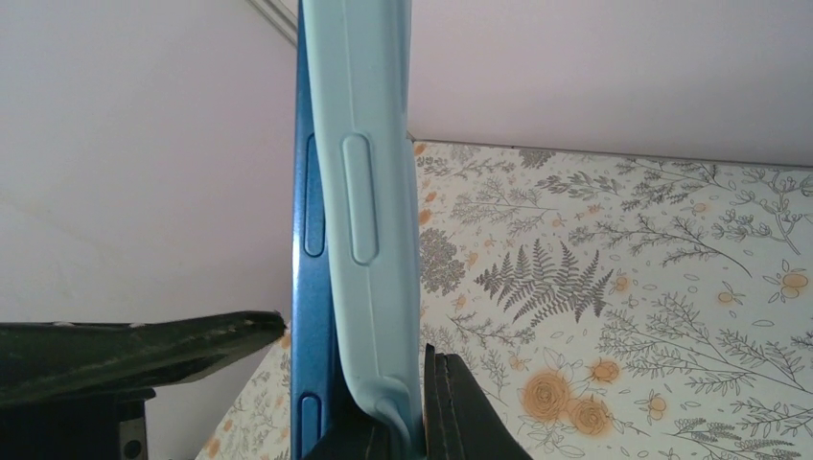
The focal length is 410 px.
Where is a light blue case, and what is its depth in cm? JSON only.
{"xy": [357, 33], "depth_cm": 5.2}
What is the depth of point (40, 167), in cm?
54.8
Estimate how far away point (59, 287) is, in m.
0.59
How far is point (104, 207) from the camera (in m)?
0.59
